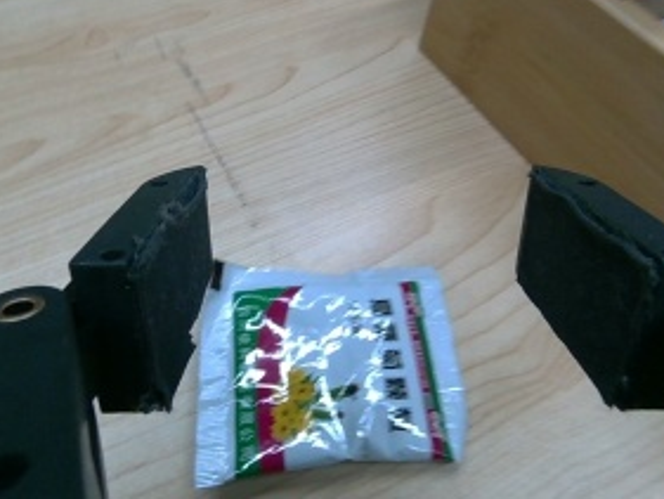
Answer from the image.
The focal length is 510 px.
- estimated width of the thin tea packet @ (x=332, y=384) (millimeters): 81
